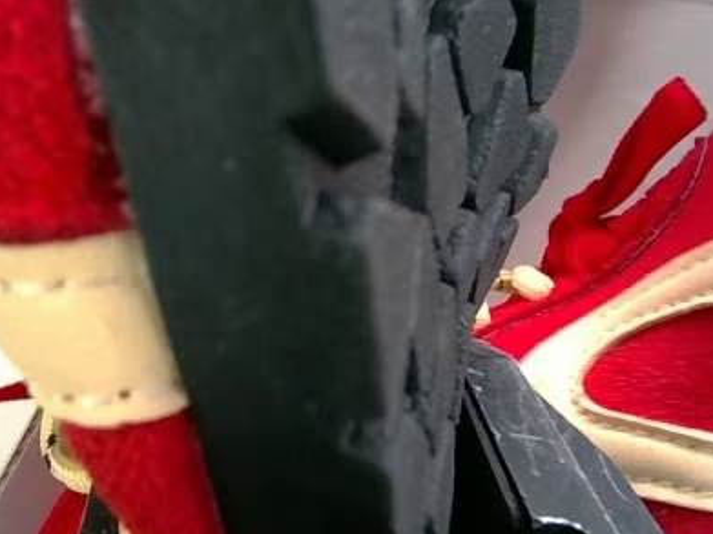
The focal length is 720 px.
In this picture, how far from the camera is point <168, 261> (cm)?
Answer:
~5.3 cm
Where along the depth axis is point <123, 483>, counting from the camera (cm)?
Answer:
~6.0 cm
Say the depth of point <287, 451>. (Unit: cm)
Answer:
~5.9 cm
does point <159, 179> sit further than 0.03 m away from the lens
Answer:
yes
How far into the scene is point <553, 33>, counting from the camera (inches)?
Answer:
~3.3 in
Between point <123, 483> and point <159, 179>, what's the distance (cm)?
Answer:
~2.8 cm
